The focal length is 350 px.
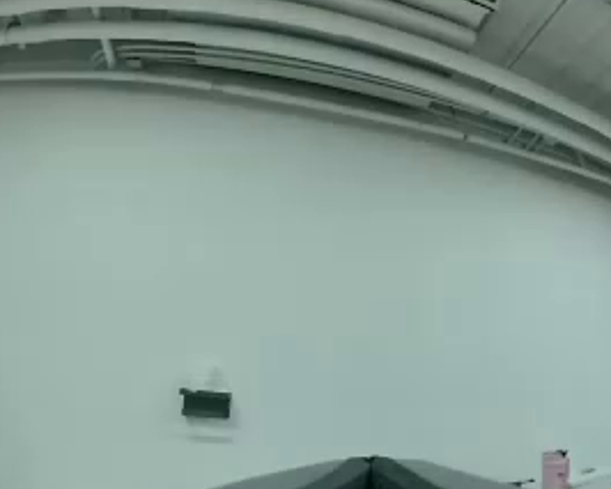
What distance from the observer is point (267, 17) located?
139.5 cm

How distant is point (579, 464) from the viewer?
1.20m

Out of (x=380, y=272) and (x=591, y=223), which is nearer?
(x=380, y=272)

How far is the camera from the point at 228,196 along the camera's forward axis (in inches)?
61.92

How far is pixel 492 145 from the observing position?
72.11 inches

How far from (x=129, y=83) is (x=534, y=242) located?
2421 millimetres

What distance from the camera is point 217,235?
1488mm

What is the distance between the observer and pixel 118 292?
4.386 ft

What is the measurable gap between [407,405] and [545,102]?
1.68 metres

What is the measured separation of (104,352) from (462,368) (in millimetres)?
1489

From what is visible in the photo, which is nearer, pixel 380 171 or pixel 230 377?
pixel 230 377

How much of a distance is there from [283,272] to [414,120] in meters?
1.10

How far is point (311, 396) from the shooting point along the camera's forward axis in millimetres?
1254

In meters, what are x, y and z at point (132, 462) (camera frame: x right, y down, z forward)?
(-0.662, 0.765, 1.079)

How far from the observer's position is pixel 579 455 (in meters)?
1.22

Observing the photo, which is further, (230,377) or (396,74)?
(396,74)

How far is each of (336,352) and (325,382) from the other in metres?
0.13

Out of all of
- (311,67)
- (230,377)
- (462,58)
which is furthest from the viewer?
(311,67)

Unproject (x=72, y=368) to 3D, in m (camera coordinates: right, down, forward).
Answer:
(-0.913, 0.445, 1.193)

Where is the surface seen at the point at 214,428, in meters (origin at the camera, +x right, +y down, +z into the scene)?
(-0.352, 0.662, 1.167)

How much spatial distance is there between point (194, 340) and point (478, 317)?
4.149 feet

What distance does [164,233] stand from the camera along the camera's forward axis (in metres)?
1.47

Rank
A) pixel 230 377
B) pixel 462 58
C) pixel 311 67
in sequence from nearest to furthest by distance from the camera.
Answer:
1. pixel 230 377
2. pixel 462 58
3. pixel 311 67
